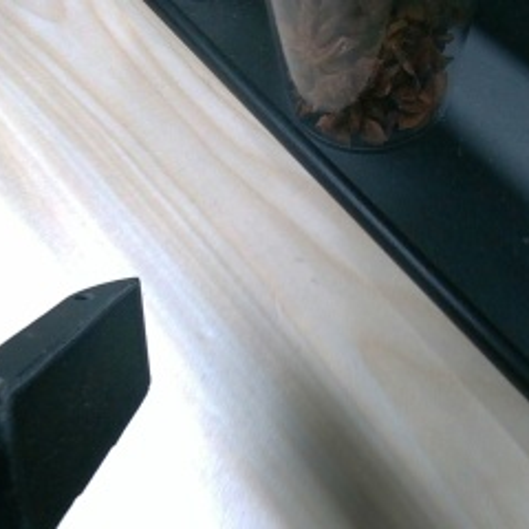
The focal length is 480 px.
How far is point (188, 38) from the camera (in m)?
0.200
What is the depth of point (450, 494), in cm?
14.4
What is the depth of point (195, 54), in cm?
20.7
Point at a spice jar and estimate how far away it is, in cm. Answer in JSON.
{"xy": [371, 49], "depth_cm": 14.0}
